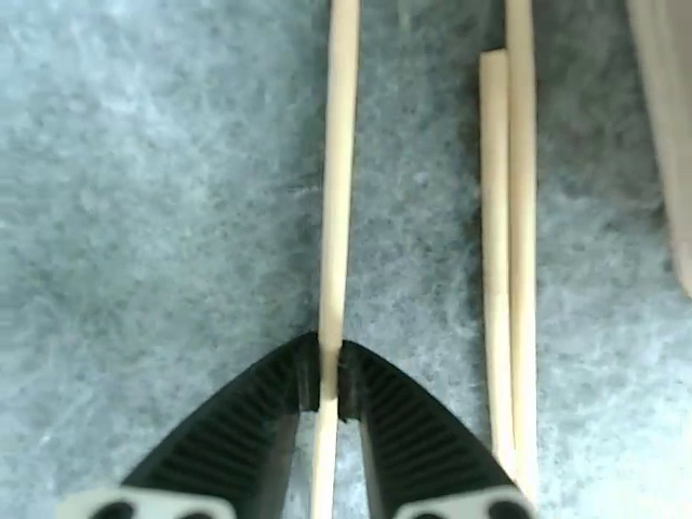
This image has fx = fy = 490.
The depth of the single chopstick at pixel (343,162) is 10.7 cm.
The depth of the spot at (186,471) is 8.2 cm.
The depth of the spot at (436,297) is 12.2 cm.
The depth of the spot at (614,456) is 14.1 cm.
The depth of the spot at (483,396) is 13.2 cm.
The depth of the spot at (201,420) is 9.2 cm.
